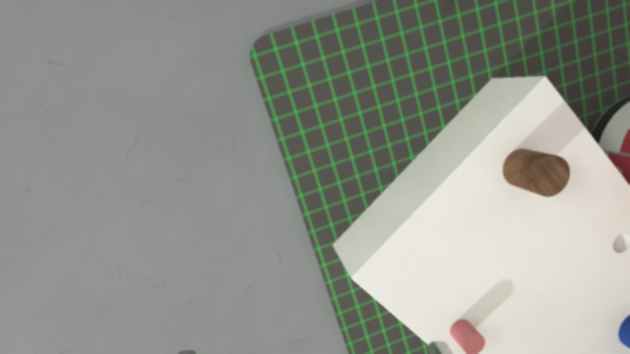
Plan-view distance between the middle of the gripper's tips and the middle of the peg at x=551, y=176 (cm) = 12.1
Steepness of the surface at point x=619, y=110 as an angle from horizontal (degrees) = 90
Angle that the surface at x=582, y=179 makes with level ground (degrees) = 0
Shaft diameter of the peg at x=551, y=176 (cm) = 1.8
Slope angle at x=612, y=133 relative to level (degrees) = 90
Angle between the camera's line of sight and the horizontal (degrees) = 74
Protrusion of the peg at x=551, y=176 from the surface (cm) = 2.0
